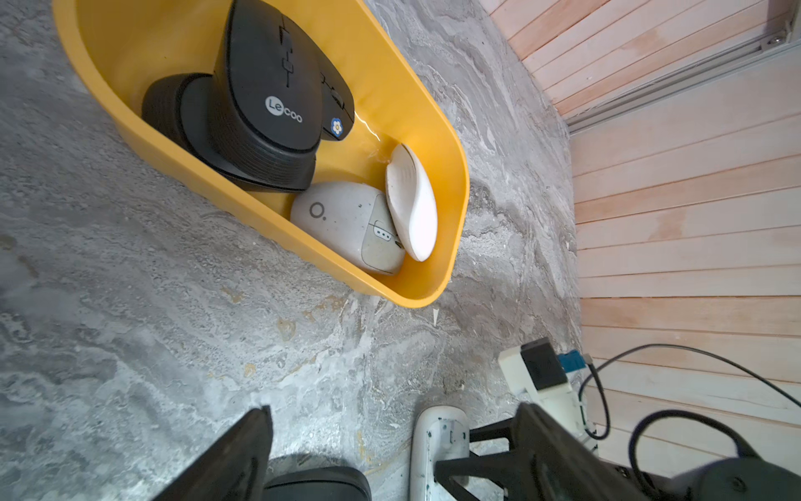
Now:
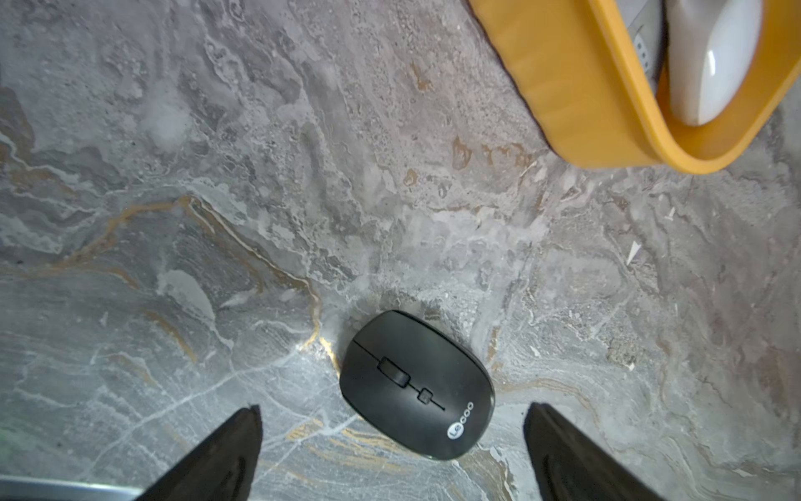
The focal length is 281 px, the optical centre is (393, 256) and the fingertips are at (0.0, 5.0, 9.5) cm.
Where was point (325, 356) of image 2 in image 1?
out of view
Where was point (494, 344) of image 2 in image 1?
[362, 442]
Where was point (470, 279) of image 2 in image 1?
[326, 410]
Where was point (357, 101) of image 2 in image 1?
[180, 341]
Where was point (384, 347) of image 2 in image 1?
out of view
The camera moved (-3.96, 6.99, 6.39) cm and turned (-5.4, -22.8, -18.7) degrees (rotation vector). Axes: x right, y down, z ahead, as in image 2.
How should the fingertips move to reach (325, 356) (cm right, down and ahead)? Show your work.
Match in image 1: out of view, so can't triangulate
Estimated depth ≈ 15.1 cm
Right of the camera ≈ -3.6 cm
Down from the camera ≈ 5.1 cm
From the fingertips = (right, down, depth) - fingertips = (-3.6, 5.1, 15.1) - (0.0, 5.0, 9.5) = (-3.6, 0.1, 5.6) cm
Between the fingers? no
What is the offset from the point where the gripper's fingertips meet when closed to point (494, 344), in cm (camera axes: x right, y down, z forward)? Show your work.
Match in image 1: (362, 442)
Lens distortion: small
Without the rotation = (362, 442) rotated by (5.4, 22.8, 18.7) degrees = (421, 405)
Disparity in x = 421 - 494 = -73 px
Pixels from centre = 421 - 393 = 28 px
Depth = (focal length · move right - pixels from centre · move ahead) / disparity = (281 · (-3.96) - 28 · 6.39) / (-73) = (-1112.76 - 178.92) / (-73) = -1291.68 / (-73) = 17.7 cm
Right of the camera ≈ 6.4 cm
Down from the camera ≈ 5.2 cm
From the fingertips = (right, down, depth) - fingertips = (6.4, 5.2, 17.7) - (0.0, 5.0, 9.5) = (6.4, 0.2, 8.2) cm
Between the fingers? no
